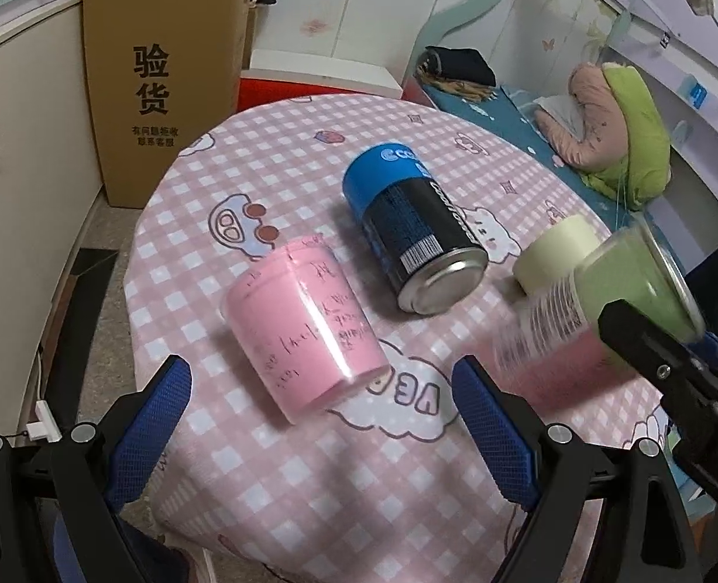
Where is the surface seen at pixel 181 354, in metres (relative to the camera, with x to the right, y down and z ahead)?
(-0.096, 0.036, 0.178)

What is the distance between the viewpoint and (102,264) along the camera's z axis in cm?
91.3

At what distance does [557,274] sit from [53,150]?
104.8 centimetres

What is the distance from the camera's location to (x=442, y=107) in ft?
4.108

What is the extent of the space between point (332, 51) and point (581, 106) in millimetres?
1178

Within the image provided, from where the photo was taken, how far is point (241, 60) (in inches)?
36.26

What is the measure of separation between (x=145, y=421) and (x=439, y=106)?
146.7 centimetres

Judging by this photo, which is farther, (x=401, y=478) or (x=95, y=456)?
(x=401, y=478)

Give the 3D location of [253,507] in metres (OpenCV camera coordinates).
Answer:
(-0.047, 0.105, 0.144)

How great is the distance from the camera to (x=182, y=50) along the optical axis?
0.685 m

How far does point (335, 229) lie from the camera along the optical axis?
27.0 centimetres

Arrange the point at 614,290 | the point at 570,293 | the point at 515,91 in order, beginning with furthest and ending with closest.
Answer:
the point at 515,91 > the point at 570,293 > the point at 614,290

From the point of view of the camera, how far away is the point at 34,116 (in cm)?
48.6

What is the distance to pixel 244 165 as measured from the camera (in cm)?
28.7

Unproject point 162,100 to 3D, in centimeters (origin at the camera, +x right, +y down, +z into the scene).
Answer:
(-53.9, -52.6, 78.6)

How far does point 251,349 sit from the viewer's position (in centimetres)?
15.4

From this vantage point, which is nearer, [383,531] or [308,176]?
[383,531]

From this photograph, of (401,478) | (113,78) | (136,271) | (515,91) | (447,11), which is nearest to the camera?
(401,478)

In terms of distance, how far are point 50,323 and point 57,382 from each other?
0.608 ft

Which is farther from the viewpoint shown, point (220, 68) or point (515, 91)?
point (515, 91)

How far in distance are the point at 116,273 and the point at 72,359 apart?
31.0 cm

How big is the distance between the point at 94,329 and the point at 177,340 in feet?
2.903

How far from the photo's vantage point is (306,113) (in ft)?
1.214
